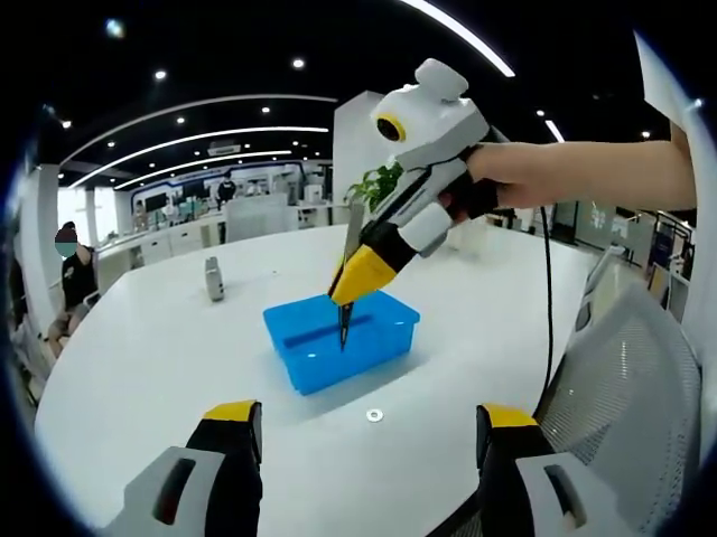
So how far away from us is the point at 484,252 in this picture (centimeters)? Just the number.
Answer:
80.0
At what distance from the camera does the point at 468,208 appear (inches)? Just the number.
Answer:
7.1
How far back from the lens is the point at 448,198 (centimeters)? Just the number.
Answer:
14.5
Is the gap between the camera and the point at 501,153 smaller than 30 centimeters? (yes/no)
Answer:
yes
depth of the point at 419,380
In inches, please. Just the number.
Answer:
10.0
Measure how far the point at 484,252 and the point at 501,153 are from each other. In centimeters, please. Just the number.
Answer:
74.6
